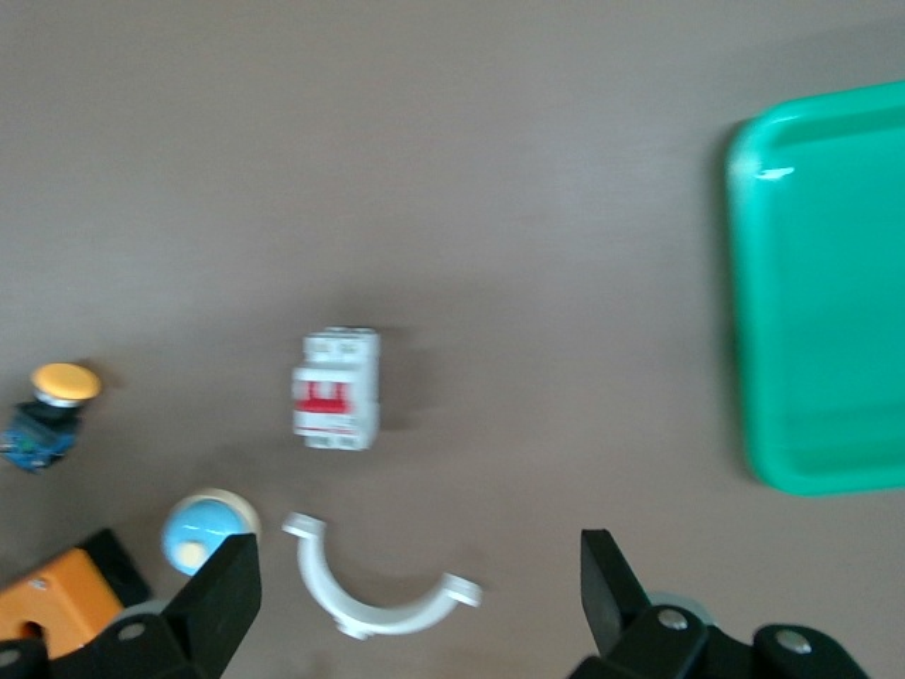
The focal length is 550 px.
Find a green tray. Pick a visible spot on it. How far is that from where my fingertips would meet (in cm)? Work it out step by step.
Where the fingertips would meet: at (419, 541), depth ≈ 16.4 cm
Green tray: at (815, 169), depth ≈ 36.5 cm
Ahead = object depth − fingertip depth = 36.5 − 16.4 = 20.1 cm
Right of the fingertips ≈ 25.3 cm
Down from the fingertips ≈ -17.6 cm
Distance = √(ahead² + right² + down²) = √(20.1² + 25.3² + (-17.6)²) = 36.8 cm
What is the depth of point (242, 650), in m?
0.456
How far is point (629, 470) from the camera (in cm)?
41.0
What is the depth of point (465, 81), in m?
0.368
